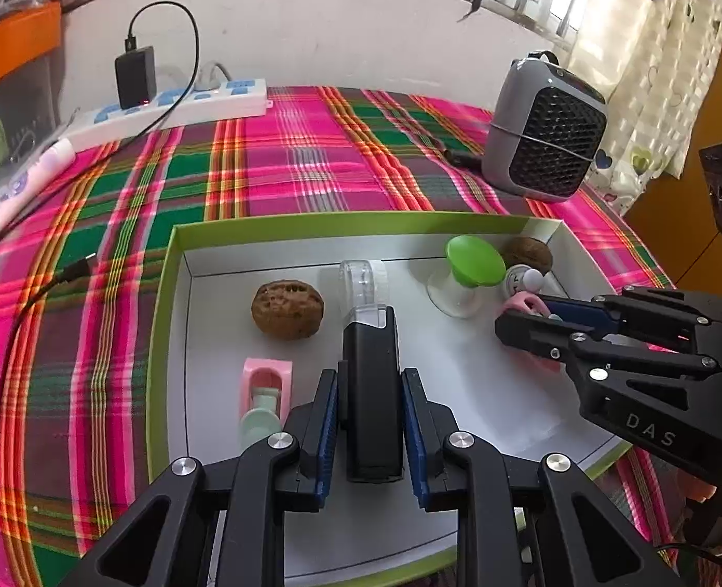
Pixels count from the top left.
Between the shallow white tray at (181,308) and the pink clip at (262,396), which is at greater depth?
=> The shallow white tray sits farther back.
Identify the one closer to the camera: the smooth black block at (369,402) or pixel (385,98).
=> Looks like the smooth black block at (369,402).
Along the viewing direction, how far away is pixel (326,525), in cm?
=> It's roughly 9.4 cm from the lens.
Which one is more distant from the lens: pixel (469,163) or pixel (605,148)?
=> That's pixel (605,148).
